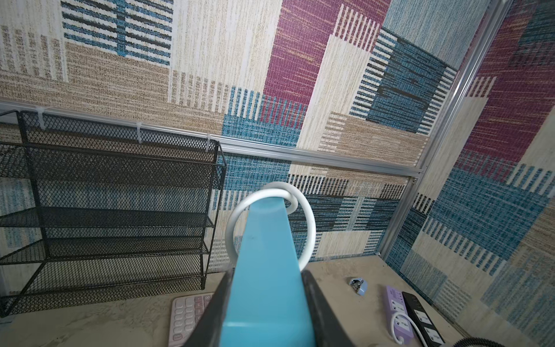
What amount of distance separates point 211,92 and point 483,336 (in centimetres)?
100.3

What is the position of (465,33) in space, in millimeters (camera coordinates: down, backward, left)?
(-400, -615, -626)

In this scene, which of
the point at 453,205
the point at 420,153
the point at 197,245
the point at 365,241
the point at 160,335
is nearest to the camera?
the point at 160,335

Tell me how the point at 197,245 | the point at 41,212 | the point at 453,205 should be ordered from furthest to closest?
1. the point at 453,205
2. the point at 197,245
3. the point at 41,212

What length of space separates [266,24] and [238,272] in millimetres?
422

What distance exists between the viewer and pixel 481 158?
625 millimetres

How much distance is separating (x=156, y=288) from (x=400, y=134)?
85.4 centimetres

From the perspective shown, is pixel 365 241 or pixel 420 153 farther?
pixel 365 241

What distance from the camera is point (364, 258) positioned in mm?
813

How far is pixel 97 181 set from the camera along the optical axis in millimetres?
363

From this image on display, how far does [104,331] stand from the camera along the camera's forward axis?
1.284 feet

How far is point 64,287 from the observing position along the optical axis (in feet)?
1.295

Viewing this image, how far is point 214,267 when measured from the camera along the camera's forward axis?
0.569m

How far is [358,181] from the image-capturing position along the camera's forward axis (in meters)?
0.683

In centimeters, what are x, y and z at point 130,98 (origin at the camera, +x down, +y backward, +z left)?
(-11.4, -33.8, 24.1)

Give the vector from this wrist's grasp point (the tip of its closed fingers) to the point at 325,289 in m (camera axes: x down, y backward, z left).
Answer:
(0.311, -0.523, -0.183)

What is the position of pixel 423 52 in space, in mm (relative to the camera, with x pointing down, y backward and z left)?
(-327, -582, -468)

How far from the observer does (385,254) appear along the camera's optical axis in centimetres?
86.4

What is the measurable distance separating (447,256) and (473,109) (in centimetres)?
48.1

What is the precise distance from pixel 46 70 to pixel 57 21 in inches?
2.61

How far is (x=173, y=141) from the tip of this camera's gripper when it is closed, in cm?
33.8

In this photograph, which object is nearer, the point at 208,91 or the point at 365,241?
the point at 208,91

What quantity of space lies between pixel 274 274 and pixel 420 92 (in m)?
0.789

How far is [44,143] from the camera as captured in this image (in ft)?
0.957

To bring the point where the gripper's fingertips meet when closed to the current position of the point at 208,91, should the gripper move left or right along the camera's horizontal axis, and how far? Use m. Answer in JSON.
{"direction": "left", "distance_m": 0.119}

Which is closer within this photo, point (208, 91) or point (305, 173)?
point (208, 91)

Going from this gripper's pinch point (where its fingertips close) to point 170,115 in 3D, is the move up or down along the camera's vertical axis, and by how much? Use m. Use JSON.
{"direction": "up", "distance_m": 0.147}
